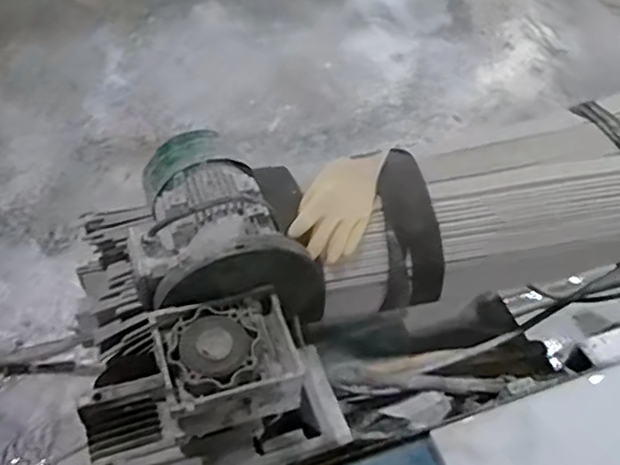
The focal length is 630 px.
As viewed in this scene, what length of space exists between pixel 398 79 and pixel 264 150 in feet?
1.880

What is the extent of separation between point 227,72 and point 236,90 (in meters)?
0.110

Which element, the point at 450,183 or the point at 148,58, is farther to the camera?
the point at 148,58

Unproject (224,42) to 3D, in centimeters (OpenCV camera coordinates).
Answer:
(-31.9, -70.5, 233.2)

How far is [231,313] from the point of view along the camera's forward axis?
2.277 ft

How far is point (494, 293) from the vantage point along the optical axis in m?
1.216

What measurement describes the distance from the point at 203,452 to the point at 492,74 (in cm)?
195.3

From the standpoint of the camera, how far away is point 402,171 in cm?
101.3

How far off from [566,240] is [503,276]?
0.240m

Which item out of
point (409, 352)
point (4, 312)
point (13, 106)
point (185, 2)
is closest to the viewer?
point (409, 352)

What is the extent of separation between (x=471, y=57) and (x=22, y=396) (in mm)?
1856

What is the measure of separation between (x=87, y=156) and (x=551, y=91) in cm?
152.9

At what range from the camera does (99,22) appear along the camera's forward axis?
2.298 metres

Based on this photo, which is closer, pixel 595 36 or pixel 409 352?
pixel 409 352

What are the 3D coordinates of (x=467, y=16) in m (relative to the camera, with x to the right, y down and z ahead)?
(0.620, -0.849, 2.481)

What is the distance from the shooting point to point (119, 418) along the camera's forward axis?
750mm

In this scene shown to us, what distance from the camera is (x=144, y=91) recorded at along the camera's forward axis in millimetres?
2093

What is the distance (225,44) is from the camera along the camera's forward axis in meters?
2.323

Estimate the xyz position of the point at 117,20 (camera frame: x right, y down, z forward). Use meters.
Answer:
(-0.718, -0.791, 2.348)

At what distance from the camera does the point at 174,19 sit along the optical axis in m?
2.398

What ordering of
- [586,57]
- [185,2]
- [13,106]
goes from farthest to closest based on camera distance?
[185,2] > [586,57] > [13,106]

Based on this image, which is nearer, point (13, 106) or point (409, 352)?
point (409, 352)

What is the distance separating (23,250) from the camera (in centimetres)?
170.1
